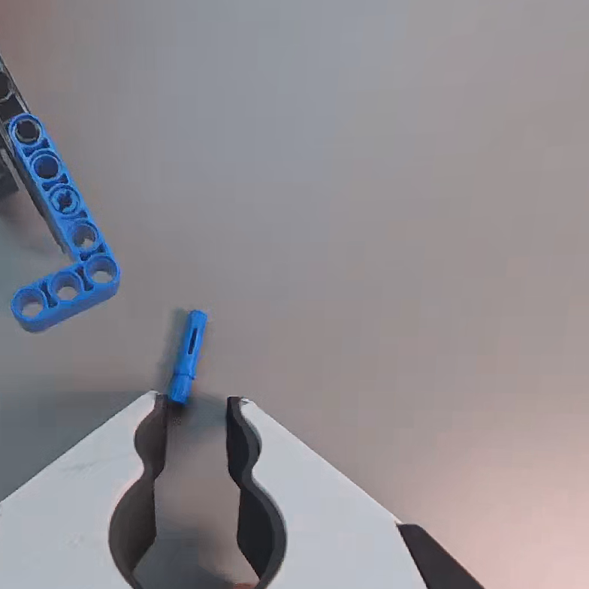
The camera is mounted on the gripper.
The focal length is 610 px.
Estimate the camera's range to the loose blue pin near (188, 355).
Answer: The depth is 15.0 cm.
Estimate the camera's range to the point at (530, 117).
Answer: The depth is 20.1 cm.
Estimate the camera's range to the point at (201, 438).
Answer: The depth is 15.0 cm.
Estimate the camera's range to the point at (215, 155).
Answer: The depth is 17.4 cm.
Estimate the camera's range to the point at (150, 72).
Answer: The depth is 17.6 cm.
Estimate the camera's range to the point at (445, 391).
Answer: The depth is 17.1 cm.
